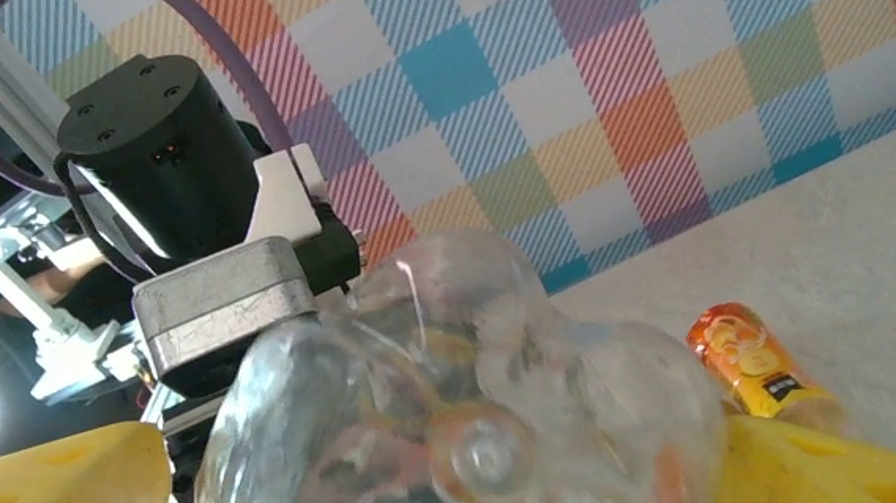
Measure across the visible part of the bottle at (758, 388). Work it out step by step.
Actual span ≈ 5.5 cm
Opposite edges: (739, 407), (791, 358)
Apparent span = √((791 − 739)² + (407 − 358)²) = 71 px
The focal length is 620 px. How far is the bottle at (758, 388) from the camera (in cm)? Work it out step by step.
Distance = focal length × actual span ÷ apparent span = 620 × 5.5 ÷ 71 = 48.0 cm
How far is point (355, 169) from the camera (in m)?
0.744
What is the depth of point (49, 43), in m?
0.654
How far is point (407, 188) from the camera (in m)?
0.760
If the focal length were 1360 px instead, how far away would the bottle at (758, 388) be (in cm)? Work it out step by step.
Distance = focal length × actual span ÷ apparent span = 1360 × 5.5 ÷ 71 = 105.4 cm
